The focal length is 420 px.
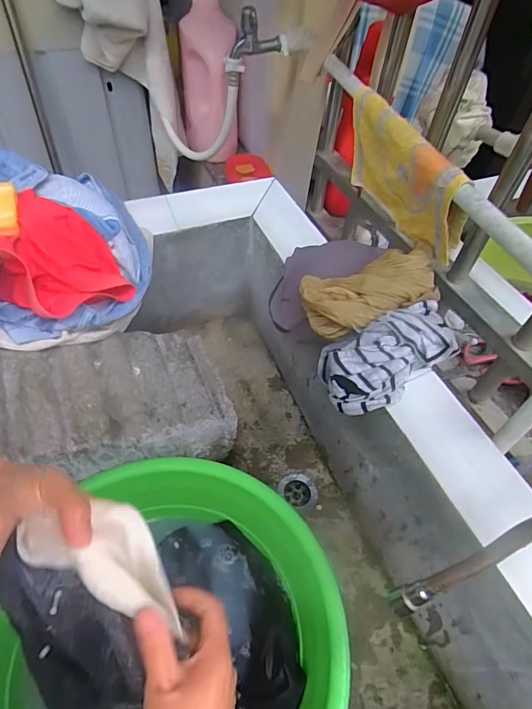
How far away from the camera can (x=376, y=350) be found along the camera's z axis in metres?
0.461

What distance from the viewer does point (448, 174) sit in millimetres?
428

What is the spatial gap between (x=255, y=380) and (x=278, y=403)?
64mm

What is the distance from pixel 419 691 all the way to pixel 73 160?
3.795 ft

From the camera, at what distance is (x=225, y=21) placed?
900 mm

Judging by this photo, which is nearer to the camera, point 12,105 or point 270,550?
point 270,550

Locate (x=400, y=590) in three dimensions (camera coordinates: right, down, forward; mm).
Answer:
(119, 208, 371)

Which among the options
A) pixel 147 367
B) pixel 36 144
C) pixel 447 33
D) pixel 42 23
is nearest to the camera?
pixel 147 367

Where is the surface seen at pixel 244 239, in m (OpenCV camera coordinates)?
(-0.038, -0.198, 0.726)

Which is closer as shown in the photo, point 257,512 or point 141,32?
point 257,512

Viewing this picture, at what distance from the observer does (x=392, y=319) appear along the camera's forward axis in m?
0.474

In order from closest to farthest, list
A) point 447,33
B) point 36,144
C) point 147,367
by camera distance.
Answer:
point 147,367 < point 36,144 < point 447,33

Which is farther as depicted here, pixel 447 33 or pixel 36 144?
pixel 447 33

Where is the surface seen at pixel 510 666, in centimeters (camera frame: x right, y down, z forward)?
(22.6, 28.8, 38.9)

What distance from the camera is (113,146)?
1047mm

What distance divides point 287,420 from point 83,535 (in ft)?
1.564

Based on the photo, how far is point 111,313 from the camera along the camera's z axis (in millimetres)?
572

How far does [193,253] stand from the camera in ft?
2.296

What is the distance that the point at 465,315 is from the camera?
56.7cm

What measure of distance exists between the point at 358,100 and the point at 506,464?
19.06 inches

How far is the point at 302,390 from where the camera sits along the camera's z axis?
71.5 cm

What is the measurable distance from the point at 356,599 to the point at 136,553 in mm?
357

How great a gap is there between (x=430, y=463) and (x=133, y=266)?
0.459m
